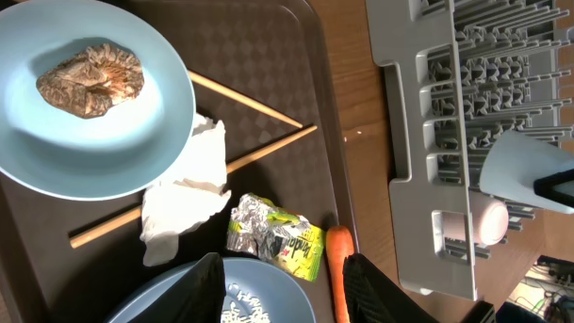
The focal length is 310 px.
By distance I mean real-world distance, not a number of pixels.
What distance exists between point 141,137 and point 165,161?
36mm

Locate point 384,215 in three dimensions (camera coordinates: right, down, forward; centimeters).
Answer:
(13.1, 7.3, 41.4)

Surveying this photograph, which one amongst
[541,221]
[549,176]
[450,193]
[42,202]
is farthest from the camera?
[541,221]

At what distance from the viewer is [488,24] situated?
530 mm

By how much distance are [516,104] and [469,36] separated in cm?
21.6

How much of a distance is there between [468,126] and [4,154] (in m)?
0.570

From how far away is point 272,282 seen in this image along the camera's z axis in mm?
273

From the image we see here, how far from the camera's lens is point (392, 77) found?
38.5 cm

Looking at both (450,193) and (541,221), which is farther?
(541,221)

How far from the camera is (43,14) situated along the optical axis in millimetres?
174

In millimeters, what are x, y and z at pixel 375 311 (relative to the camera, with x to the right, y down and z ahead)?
(20, 33, 67)

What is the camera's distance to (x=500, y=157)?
13.12 inches

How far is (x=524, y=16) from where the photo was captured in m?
0.541

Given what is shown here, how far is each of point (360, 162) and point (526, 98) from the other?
498 millimetres

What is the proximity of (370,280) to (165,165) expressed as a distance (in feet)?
0.569

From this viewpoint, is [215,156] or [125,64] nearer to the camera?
[125,64]

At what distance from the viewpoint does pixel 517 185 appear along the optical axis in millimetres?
325

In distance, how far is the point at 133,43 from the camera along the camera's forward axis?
0.691ft

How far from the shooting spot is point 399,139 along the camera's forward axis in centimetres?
39.7

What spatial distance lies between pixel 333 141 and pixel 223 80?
141 mm

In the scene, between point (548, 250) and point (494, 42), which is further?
point (548, 250)

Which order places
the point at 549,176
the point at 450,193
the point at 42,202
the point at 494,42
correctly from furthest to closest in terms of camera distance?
the point at 494,42 > the point at 450,193 > the point at 549,176 > the point at 42,202

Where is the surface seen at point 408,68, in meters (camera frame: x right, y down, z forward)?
(0.143, -0.110, 0.359)
